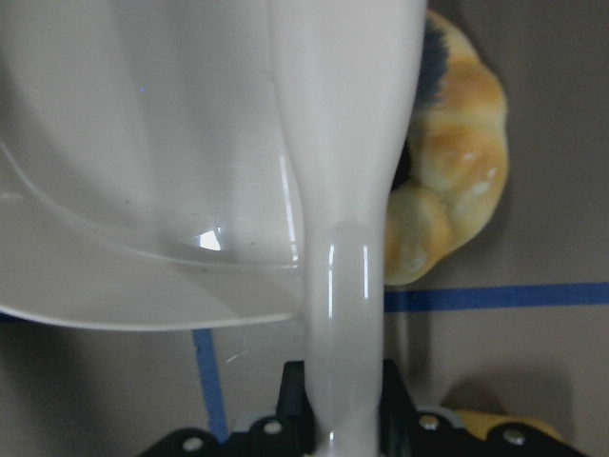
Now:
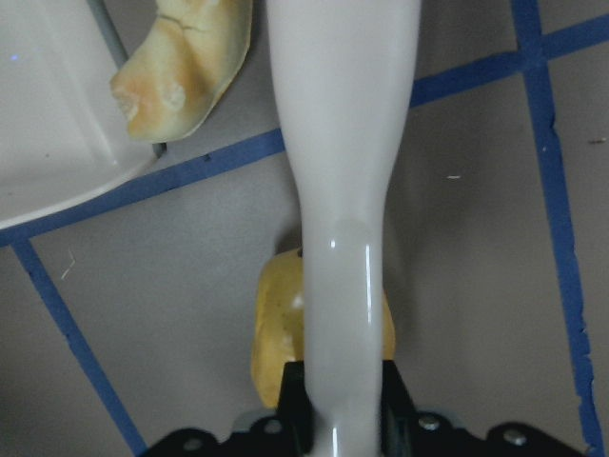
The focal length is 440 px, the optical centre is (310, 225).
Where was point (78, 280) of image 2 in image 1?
[244, 370]
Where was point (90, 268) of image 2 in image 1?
[260, 362]
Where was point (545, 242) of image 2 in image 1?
out of view
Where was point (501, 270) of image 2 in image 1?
out of view
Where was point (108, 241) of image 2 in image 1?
[288, 344]
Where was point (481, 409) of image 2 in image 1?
out of view
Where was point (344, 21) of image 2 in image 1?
out of view
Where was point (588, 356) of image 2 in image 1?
out of view
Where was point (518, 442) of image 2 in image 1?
on the gripper
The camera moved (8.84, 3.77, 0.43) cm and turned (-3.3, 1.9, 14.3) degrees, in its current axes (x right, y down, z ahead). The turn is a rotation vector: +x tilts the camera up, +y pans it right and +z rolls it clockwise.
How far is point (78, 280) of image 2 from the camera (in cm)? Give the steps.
In image 1: (244, 370)
Lens distortion: small
Without the rotation = (244, 370) rotated by (3.3, -1.9, -14.3) degrees = (265, 357)
Disparity in x = 265 − 78 = 187 px
Pixels from centre = 265 − 310 = -45 px
Depth = (focal length × move right − pixels from centre × move ahead) ÷ disparity = (440 × 8.84 − (-45) × 0.43) ÷ 187 = (3889.6 − (-19.35)) ÷ 187 = 3908.95 ÷ 187 = 20.9 cm
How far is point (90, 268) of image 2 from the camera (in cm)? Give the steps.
In image 1: (260, 362)
Lens distortion: small
Without the rotation = (260, 362) rotated by (3.3, -1.9, -14.3) degrees = (278, 345)
Disparity in x = 278 − 90 = 188 px
Pixels from centre = 278 − 310 = -32 px
Depth = (focal length × move right − pixels from centre × move ahead) ÷ disparity = (440 × 8.84 − (-32) × 0.43) ÷ 188 = (3889.6 − (-13.76)) ÷ 188 = 3903.36 ÷ 188 = 20.8 cm
